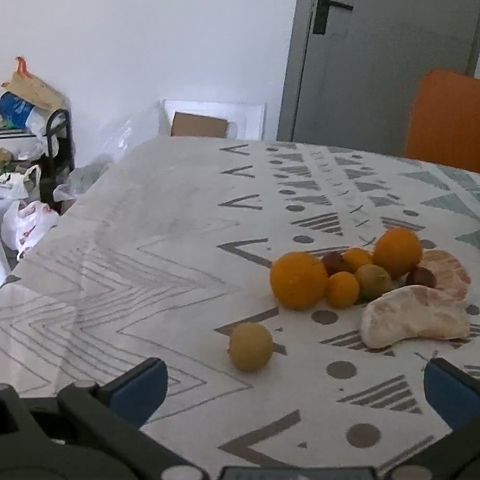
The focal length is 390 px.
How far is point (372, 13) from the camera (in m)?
1.44
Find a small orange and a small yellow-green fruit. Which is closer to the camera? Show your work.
Small orange: pixel (297, 276), depth ≈ 25.7 cm
Small yellow-green fruit: pixel (250, 343), depth ≈ 21.4 cm
Compare the depths: 21.4 < 25.7
Closer to the camera: small yellow-green fruit
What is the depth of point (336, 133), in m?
1.75
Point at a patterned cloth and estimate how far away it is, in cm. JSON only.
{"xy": [159, 260], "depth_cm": 28.8}
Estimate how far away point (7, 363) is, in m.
0.18
